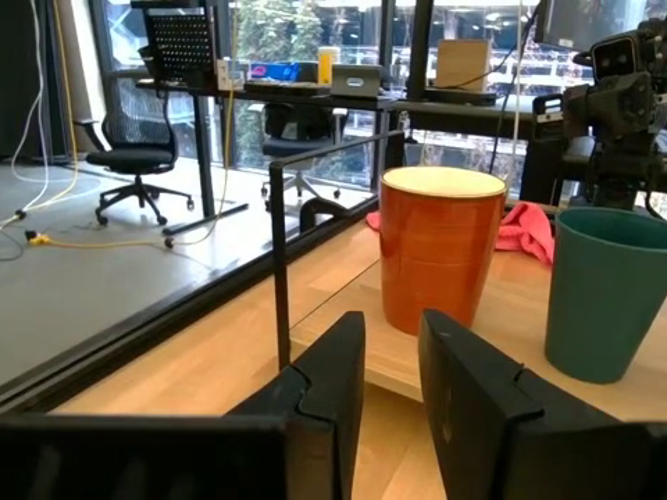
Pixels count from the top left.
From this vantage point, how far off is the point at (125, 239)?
2630 mm

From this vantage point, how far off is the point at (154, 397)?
348 mm

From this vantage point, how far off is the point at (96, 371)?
363 mm

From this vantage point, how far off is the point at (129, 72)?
3423 mm

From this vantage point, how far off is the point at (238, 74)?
2151 mm

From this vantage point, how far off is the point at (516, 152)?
1111 mm

